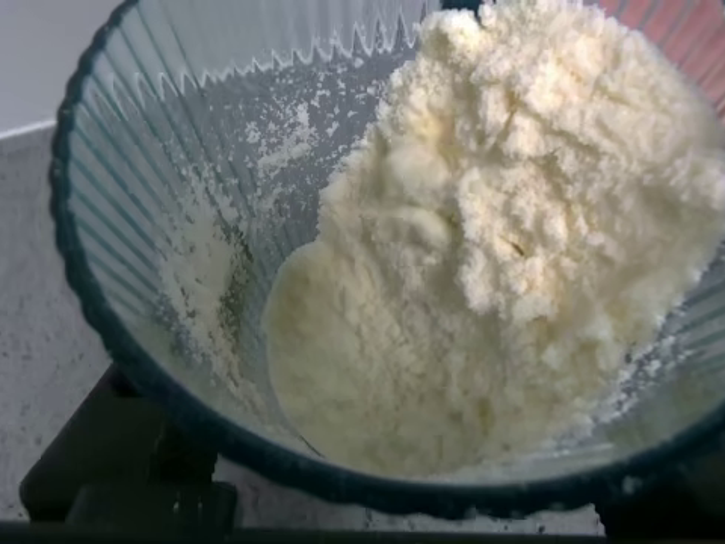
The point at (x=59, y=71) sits 27.3 cm from the camera.
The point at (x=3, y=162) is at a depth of 28.6 cm.
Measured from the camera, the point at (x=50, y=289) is 24.9 cm away.
